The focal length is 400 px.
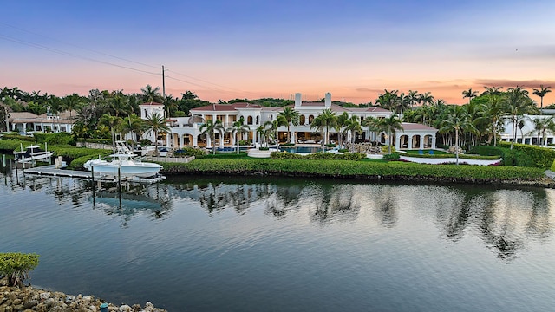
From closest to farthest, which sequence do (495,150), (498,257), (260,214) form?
1. (498,257)
2. (260,214)
3. (495,150)

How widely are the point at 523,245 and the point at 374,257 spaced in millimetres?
9396

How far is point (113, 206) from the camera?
107ft

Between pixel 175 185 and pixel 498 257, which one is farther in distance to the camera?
pixel 175 185

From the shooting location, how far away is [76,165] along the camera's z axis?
4691cm

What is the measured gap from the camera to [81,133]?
62.5m

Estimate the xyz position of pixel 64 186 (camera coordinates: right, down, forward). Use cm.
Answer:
(-2091, 302, 3944)

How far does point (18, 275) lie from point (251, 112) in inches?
1952

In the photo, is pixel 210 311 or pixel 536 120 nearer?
pixel 210 311

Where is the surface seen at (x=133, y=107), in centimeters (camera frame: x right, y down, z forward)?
(-2429, -829, 6794)

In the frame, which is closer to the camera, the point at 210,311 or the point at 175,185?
the point at 210,311

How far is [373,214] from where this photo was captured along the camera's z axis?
3009 centimetres

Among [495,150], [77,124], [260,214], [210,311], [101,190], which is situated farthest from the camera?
[77,124]

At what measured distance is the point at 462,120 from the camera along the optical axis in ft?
169

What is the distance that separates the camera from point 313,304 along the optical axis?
17.0m

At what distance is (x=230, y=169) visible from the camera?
45.7 meters

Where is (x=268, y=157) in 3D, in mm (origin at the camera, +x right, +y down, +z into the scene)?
(-1122, 160, 49469)

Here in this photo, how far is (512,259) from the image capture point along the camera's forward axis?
21594mm

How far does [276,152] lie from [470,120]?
2632 cm

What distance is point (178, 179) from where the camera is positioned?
142 ft

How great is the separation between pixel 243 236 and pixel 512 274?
582 inches

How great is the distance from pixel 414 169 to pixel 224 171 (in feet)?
68.5

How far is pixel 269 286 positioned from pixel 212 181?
82.9 ft
